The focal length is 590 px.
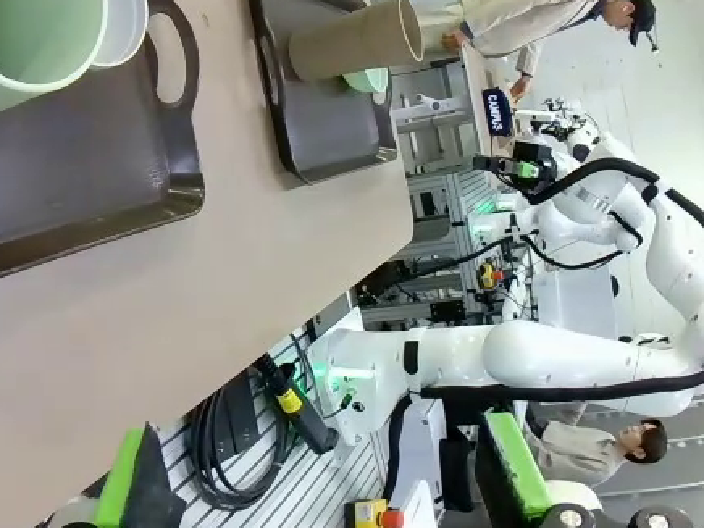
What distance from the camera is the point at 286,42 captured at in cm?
71.7

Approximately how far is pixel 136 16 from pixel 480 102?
212.8 cm

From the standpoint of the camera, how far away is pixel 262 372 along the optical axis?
2.714 feet

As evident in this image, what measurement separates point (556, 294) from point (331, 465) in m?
2.03

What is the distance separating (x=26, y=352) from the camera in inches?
13.55

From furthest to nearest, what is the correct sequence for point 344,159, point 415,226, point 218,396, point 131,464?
point 415,226 → point 344,159 → point 218,396 → point 131,464

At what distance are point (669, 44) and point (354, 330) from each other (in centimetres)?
436.3

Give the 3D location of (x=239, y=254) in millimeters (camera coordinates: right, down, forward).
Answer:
(-114, -10, 588)

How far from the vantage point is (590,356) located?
0.89 meters

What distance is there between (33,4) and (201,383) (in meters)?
0.36

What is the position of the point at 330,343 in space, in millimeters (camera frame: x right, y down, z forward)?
(-39, 142, 1045)

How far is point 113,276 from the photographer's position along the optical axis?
1.403 ft

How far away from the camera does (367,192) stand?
3.055 feet

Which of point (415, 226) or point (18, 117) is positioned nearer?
point (18, 117)

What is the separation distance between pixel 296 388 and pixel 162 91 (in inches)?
19.75

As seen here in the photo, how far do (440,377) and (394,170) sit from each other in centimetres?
38.4

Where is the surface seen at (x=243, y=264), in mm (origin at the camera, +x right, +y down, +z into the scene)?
(-112, 0, 594)

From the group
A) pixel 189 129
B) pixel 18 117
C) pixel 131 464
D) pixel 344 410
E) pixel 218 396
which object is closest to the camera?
pixel 131 464

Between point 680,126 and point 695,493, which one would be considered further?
point 680,126

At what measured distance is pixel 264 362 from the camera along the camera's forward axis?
0.82 m

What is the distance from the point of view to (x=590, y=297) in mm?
2702

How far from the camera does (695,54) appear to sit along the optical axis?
3.96 metres

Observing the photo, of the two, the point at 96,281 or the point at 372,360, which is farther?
the point at 372,360
